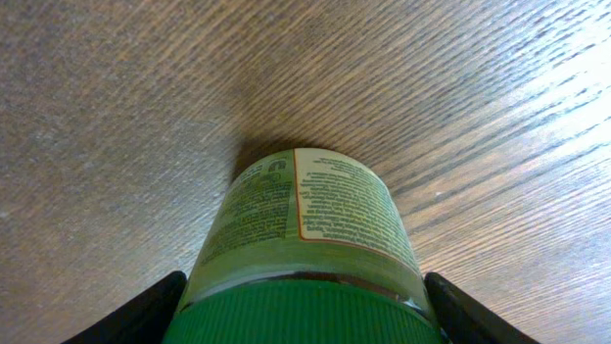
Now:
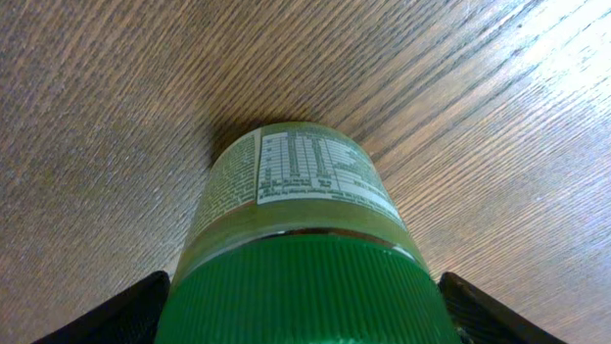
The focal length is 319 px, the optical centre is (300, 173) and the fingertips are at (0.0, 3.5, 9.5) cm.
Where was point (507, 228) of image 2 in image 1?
[555, 288]
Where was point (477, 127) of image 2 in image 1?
[549, 186]
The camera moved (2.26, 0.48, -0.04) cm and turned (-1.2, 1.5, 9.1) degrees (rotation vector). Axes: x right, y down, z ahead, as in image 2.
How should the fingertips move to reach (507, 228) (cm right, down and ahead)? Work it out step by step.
Match in image 1: (555, 288)
Lens distortion: small
Corrected for the turn = (555, 288) rotated by (1.2, -1.5, -9.1) degrees = (554, 238)
Parallax in x = 554 − 507 = 47 px
Pixels from centre = 554 − 300 = 254 px
Depth = (focal length × move right − pixels from centre × move ahead) ÷ parallax = (319 × 2.26 − 254 × (-0.04)) ÷ 47 = (720.94 − (-10.16)) ÷ 47 = 731.1 ÷ 47 = 15.6 cm
Right of the camera = (x − centre x) × depth ÷ focal length = (507 − 300) × 15.6 ÷ 319 = 10.1 cm
Down from the camera = (y − centre y) × depth ÷ focal length = (228 − 173) × 15.6 ÷ 319 = 2.7 cm
From the fingertips = (right, down, depth) − fingertips = (10.1, 2.7, 15.6) − (0.0, 3.5, 9.5) = (10.1, -0.8, 6.1) cm
If I closed now, would that point be between the fingertips? no
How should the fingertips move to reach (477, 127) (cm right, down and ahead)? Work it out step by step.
Match in image 1: (549, 186)
Lens distortion: small
Corrected for the turn = (549, 186) rotated by (1.2, -1.5, -9.1) degrees = (534, 141)
Parallax in x = 534 − 477 = 57 px
Pixels from centre = 534 − 300 = 234 px
Depth = (focal length × move right − pixels from centre × move ahead) ÷ parallax = (319 × 2.26 − 234 × (-0.04)) ÷ 57 = (720.94 − (-9.36)) ÷ 57 = 730.3 ÷ 57 = 12.8 cm
Right of the camera = (x − centre x) × depth ÷ focal length = (477 − 300) × 12.8 ÷ 319 = 7.1 cm
Down from the camera = (y − centre y) × depth ÷ focal length = (127 − 173) × 12.8 ÷ 319 = -1.8 cm
From the fingertips = (right, down, depth) − fingertips = (7.1, -1.8, 12.8) − (0.0, 3.5, 9.5) = (7.1, -5.3, 3.3) cm
If I closed now, would that point be between the fingertips? no
